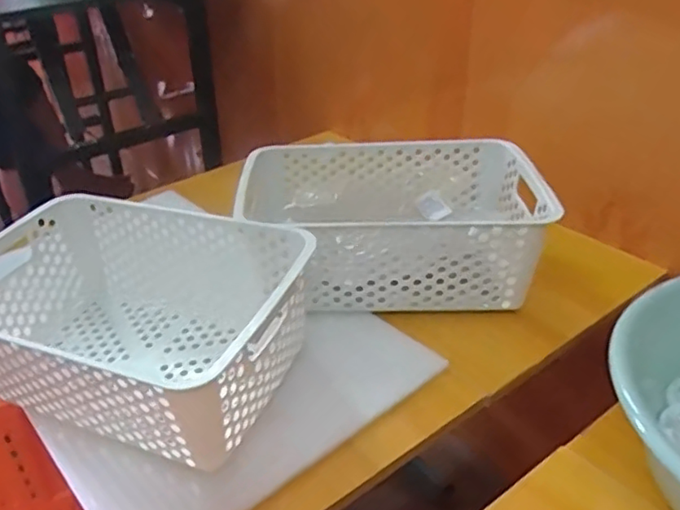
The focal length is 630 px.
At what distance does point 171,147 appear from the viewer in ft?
6.407

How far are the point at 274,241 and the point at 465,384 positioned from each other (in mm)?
214

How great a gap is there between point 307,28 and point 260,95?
186 millimetres

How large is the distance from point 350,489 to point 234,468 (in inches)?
3.60

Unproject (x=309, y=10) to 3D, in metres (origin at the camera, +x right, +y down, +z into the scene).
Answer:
(-0.060, -0.482, 1.235)

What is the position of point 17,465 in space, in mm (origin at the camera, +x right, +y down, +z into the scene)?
(-469, 307, 881)

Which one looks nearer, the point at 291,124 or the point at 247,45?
the point at 247,45

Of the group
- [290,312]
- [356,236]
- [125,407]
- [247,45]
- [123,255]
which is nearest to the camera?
[125,407]

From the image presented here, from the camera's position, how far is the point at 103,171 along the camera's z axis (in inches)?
67.86

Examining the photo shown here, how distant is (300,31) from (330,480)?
100.4 cm

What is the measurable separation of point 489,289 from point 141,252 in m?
0.362

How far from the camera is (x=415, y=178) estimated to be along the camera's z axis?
0.771 metres

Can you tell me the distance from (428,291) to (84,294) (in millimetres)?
369

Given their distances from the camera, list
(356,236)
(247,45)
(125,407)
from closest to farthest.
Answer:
(125,407)
(356,236)
(247,45)

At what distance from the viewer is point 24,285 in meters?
0.608

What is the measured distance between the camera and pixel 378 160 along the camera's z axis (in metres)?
0.763

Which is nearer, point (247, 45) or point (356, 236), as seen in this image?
point (356, 236)

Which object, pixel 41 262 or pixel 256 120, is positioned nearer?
pixel 41 262

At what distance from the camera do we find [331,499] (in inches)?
18.47

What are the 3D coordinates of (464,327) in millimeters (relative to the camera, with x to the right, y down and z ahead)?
(124, 73, 633)

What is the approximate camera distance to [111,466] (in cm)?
48.4

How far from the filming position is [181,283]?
25.21 inches

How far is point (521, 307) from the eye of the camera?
0.653 meters
